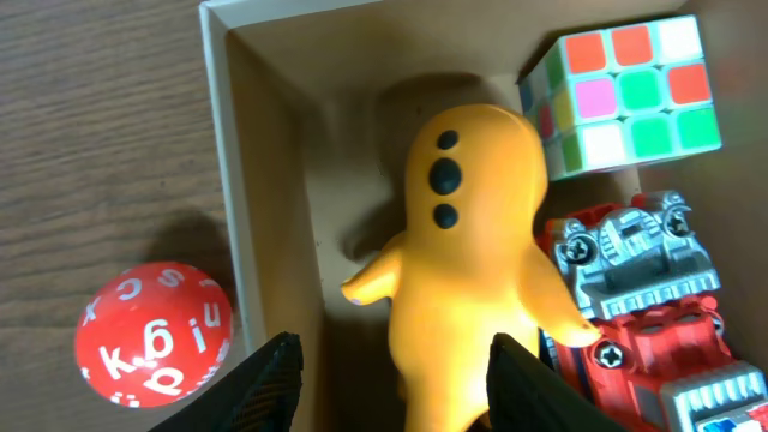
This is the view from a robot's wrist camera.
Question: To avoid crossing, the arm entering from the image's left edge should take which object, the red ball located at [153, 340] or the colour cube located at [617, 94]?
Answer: the red ball

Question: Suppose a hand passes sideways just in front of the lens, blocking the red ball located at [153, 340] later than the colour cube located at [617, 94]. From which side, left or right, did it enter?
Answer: right

